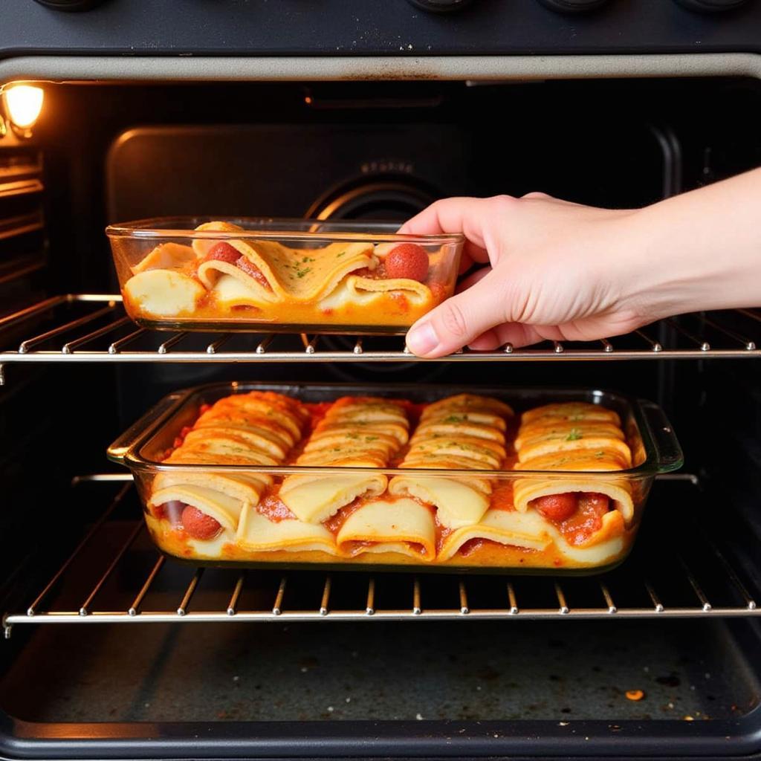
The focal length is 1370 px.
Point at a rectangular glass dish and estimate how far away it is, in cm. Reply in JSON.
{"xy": [395, 474], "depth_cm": 84.5}
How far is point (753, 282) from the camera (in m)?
0.755
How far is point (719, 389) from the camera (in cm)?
97.8
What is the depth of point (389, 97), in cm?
95.8
